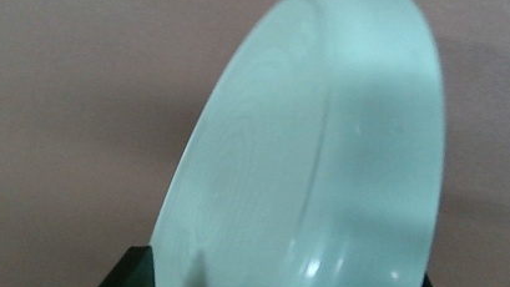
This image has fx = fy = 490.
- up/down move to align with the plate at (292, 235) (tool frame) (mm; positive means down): -34
